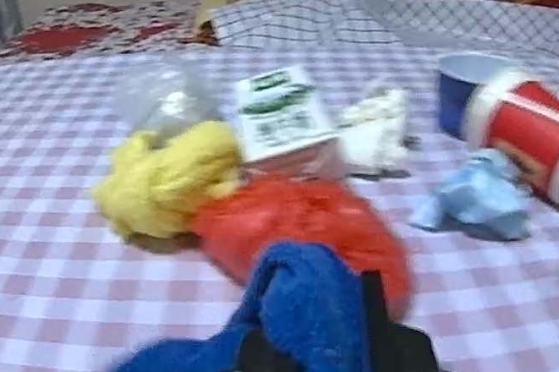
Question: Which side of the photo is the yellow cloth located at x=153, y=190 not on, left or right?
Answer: Right.

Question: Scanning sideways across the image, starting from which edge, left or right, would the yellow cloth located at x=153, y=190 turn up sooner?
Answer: Left.

